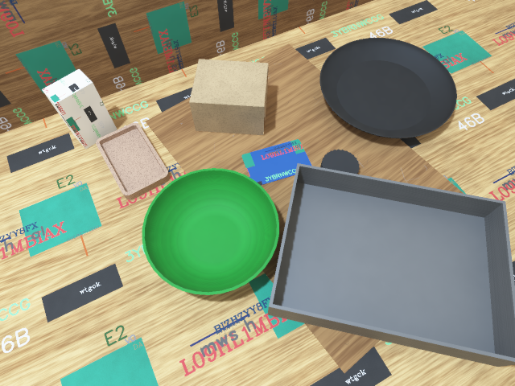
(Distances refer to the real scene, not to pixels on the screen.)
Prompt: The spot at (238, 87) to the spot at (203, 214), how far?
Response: 17.4 cm

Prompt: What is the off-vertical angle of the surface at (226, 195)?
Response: 51 degrees

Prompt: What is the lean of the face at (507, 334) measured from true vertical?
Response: 0 degrees

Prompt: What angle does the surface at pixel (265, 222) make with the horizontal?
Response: 49 degrees

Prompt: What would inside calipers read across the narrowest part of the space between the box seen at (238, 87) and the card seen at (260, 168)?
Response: 2.2 cm

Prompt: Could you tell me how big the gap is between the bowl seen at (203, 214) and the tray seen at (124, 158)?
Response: 3.8 cm

